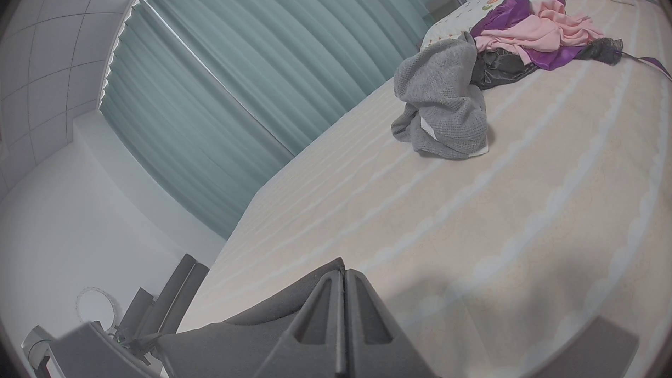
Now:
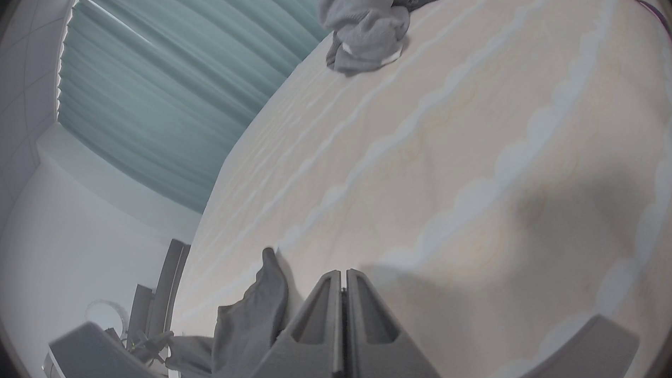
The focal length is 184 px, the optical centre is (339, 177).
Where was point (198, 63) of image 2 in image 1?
[248, 96]
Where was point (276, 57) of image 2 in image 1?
[324, 104]
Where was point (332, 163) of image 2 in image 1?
[422, 266]
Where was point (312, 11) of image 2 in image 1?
[361, 66]
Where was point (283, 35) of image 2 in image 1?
[333, 84]
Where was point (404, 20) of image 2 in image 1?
[482, 105]
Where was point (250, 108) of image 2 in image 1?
[292, 148]
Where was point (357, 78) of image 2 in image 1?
[437, 163]
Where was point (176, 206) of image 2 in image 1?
[198, 224]
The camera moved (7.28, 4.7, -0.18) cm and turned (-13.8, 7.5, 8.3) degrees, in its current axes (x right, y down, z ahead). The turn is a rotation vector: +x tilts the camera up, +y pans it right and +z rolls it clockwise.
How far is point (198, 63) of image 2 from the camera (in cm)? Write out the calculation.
Match in image 1: (248, 96)
Lens distortion: too large to triangulate
Depth ≈ 105.0 cm
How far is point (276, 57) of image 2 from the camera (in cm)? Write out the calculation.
Match in image 1: (324, 104)
Lens distortion: too large to triangulate
Depth ≈ 116.9 cm
